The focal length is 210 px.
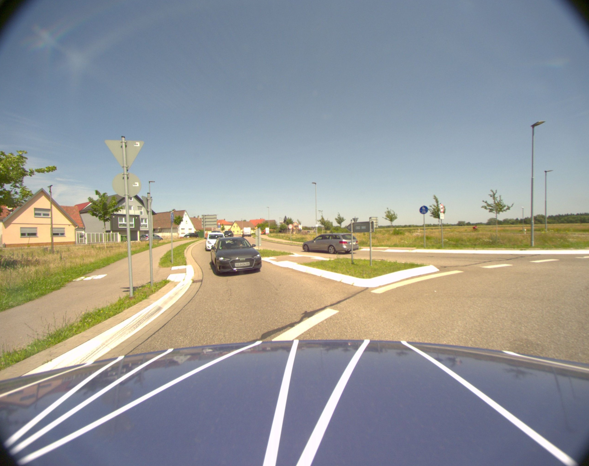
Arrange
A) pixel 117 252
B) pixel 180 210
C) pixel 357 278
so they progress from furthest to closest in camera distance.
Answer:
pixel 180 210 > pixel 117 252 > pixel 357 278

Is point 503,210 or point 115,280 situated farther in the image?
point 503,210

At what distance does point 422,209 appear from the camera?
14.7m

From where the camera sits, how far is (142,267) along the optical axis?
38.5 feet

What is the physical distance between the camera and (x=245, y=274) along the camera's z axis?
8876mm

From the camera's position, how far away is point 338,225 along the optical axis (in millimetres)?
61511

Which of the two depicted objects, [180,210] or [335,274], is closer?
[335,274]

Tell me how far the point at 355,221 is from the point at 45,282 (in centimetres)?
1846

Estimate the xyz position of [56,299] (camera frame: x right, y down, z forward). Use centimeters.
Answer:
(-710, 198, 630)

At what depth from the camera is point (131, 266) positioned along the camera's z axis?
12.2 meters

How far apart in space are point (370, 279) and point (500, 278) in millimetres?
4036

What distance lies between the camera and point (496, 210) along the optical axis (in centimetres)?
2607

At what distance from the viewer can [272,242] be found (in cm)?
3119

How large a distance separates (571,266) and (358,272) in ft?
27.1

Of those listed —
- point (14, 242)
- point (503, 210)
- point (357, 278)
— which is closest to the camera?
point (357, 278)

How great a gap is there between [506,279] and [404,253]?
8.48m

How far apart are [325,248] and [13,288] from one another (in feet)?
46.0

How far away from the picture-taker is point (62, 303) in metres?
5.86

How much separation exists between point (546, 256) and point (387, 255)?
7415 millimetres

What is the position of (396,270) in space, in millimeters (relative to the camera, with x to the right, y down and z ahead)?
(3651, 1339, 7441)

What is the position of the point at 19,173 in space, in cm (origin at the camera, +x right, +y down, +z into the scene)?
(-1264, -270, 977)

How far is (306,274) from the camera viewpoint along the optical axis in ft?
25.9

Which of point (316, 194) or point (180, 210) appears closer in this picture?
point (316, 194)
